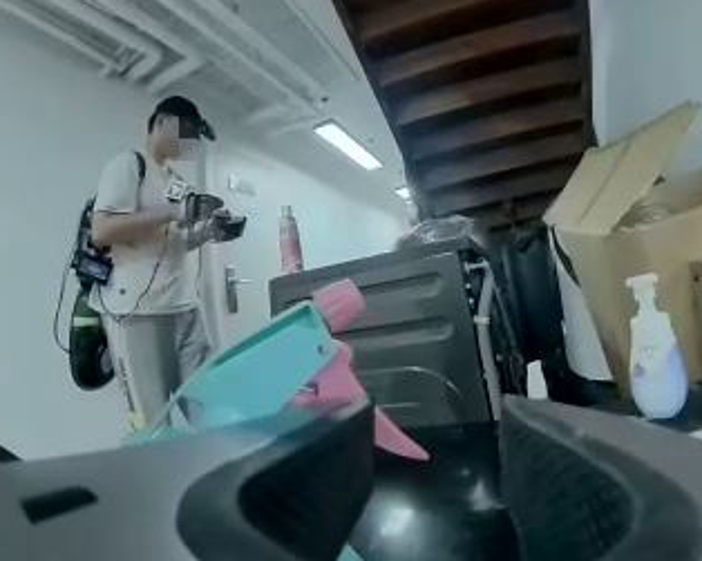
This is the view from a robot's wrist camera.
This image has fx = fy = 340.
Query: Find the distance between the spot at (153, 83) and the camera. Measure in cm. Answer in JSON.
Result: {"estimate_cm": 179.6}
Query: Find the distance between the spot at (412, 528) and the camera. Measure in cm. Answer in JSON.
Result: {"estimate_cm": 26.8}
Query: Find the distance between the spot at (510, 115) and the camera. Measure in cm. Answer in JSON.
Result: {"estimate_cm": 172.3}
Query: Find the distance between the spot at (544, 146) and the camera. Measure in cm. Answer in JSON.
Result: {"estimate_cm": 182.2}
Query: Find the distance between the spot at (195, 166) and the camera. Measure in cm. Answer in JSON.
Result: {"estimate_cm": 219.3}
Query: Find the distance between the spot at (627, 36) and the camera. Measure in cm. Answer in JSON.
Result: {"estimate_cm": 94.6}
